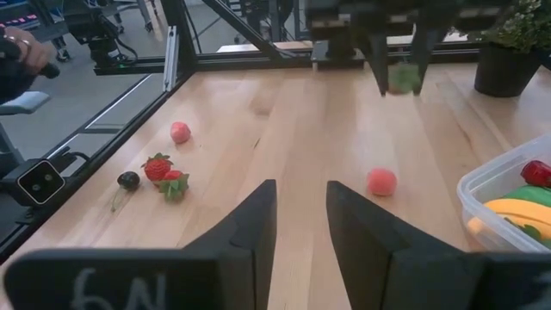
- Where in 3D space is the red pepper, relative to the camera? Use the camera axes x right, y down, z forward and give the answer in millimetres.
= (252, 16, 262)
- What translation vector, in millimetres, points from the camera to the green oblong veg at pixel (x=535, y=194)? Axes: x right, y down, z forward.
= (242, 37, 254)
